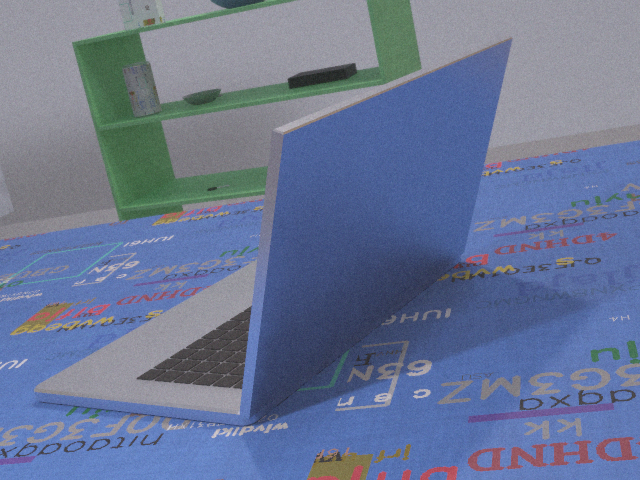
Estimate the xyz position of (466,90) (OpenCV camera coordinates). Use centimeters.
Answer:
(11.2, -11.5, 75.3)

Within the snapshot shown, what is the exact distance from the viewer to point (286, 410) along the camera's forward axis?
2.156 ft

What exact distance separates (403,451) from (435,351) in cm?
14.3

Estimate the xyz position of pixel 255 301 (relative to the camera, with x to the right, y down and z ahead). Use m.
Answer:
(-0.039, 0.038, 0.600)

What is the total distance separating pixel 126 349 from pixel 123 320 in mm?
124

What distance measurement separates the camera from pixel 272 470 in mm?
580

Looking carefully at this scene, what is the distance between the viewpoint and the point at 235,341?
769 millimetres

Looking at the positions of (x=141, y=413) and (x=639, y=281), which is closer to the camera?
(x=141, y=413)

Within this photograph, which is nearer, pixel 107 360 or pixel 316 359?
pixel 316 359

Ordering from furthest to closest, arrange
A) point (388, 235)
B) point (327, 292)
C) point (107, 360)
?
point (107, 360)
point (388, 235)
point (327, 292)

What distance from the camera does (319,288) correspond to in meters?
0.66

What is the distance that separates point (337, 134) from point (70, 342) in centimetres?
41.2

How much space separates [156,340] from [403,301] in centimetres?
20.7

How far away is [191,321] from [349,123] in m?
0.30

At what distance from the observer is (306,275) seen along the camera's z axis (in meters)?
0.63

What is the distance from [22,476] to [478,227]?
51.9 centimetres

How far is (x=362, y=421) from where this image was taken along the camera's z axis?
0.62 m

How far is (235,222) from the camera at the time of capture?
1.23 metres

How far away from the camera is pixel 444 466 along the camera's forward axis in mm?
543

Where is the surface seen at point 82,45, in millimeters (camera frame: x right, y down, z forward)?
(-545, -446, 2255)

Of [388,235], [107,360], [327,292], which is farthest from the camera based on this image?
[107,360]

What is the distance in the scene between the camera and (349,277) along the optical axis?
0.69 m

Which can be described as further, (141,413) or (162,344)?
(162,344)
